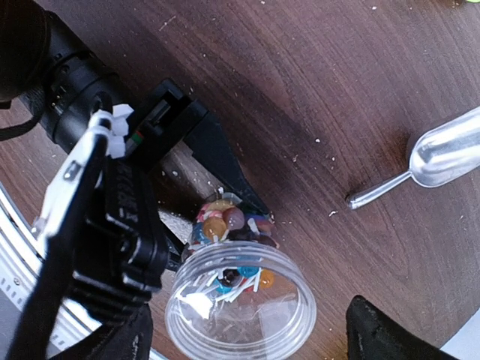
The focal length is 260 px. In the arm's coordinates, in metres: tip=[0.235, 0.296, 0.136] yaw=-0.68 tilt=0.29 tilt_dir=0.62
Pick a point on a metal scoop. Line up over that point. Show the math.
Metal scoop: pixel (445, 153)
Going straight down, the gripper lands at: (240, 265)
Offset right in the image ≈ 0.202 m
Offset up in the image ≈ 0.060 m
Image right, in the arm's axes = (cos(yaw), sin(yaw)) = (cos(-0.68), sin(-0.68)) = (0.778, -0.629)
Image up, in the arm's axes = (-sin(yaw), cos(yaw)) = (0.629, 0.778)
Move = offset right * image right + offset up * image up = 0.202 * (0.778, -0.629) + 0.060 * (0.629, 0.778) = (0.195, -0.080) m
New position = tip + move = (0.235, 0.296) + (0.195, -0.080) = (0.430, 0.216) m
Distance to move = sqrt(0.195^2 + (-0.080)^2) = 0.211 m
Lined up before the move (within 0.02 m)? 0.211 >= 0.02, so no
